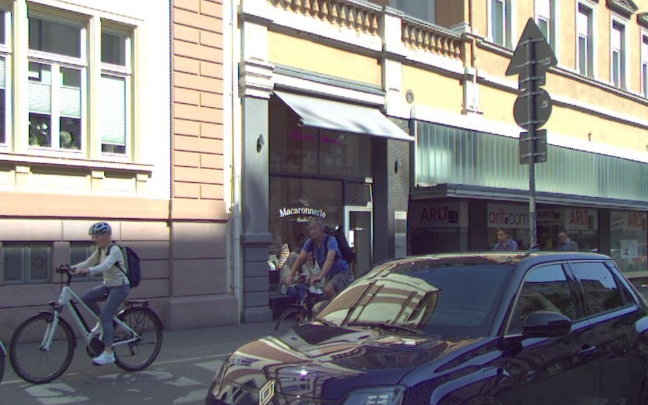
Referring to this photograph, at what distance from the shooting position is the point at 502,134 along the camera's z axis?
18.5 meters

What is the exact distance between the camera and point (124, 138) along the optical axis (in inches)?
432

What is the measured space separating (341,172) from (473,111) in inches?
144

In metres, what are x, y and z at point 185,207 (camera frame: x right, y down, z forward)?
(-2.36, 0.08, 11.44)

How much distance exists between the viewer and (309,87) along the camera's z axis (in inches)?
539

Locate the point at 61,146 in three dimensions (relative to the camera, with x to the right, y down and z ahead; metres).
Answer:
(-4.09, -0.84, 10.37)

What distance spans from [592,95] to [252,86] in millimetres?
14237

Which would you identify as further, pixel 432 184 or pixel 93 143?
pixel 432 184

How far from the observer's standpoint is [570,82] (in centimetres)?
2194

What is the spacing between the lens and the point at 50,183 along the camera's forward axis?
389 inches

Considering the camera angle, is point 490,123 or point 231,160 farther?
point 490,123

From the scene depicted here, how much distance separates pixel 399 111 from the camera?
15569mm

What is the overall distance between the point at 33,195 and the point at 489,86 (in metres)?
12.6

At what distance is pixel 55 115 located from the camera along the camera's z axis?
10.1 metres

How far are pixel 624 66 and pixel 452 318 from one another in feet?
73.3

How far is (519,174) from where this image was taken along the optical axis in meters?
19.2

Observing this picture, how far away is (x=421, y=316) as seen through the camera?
5.58 m

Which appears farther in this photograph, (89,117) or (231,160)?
(231,160)

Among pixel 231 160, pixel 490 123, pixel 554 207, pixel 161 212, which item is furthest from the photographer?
pixel 554 207

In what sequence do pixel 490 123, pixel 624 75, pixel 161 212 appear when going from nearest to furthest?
pixel 161 212
pixel 490 123
pixel 624 75

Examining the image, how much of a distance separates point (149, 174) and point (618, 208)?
1767 cm

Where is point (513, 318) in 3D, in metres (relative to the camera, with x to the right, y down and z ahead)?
(1.29, 0.78, 4.92)

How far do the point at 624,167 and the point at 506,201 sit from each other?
23.8 feet
